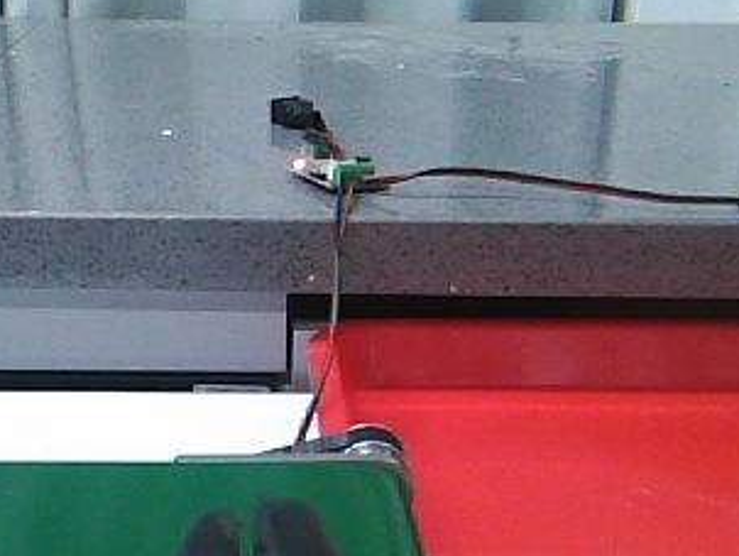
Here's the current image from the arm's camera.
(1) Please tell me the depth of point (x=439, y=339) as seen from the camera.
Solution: 23.8 inches.
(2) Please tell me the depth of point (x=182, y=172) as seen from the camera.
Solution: 25.0 inches.
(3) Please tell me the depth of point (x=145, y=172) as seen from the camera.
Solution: 24.8 inches.
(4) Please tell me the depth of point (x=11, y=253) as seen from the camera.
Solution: 22.0 inches.
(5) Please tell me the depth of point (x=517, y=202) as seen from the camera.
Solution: 24.0 inches.
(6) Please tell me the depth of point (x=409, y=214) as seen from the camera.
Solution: 22.9 inches.
